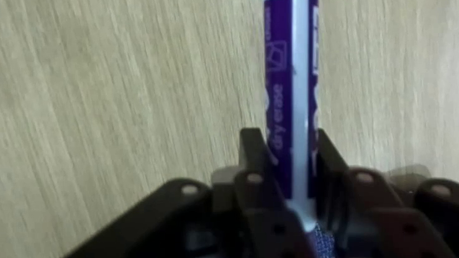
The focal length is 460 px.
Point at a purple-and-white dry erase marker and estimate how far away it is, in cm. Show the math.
Location: (287, 39)
Endpoints: (265, 85), (316, 85)
Span in pixels = 316 - 265 = 51 px
Physical span: about 1.5 cm
Depth = focal length * physical span / span in pixels = 460 * 1.5 / 51 = 13.5 cm
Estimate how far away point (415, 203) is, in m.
0.119
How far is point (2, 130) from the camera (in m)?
0.250
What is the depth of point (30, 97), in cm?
24.5
